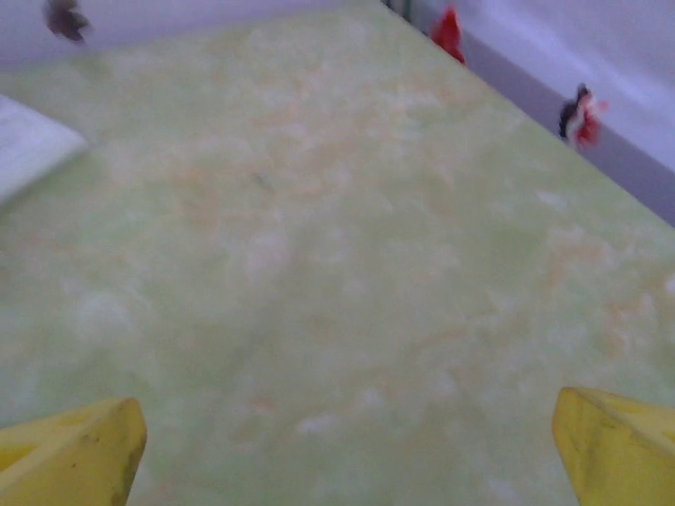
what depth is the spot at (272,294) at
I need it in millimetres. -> About 191mm.
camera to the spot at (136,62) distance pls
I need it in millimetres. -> About 335mm.
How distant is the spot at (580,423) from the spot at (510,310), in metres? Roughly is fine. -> About 0.10m.
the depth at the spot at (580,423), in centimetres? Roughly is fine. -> About 8cm.
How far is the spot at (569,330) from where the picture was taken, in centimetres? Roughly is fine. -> About 18cm.
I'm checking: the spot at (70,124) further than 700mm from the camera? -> No.
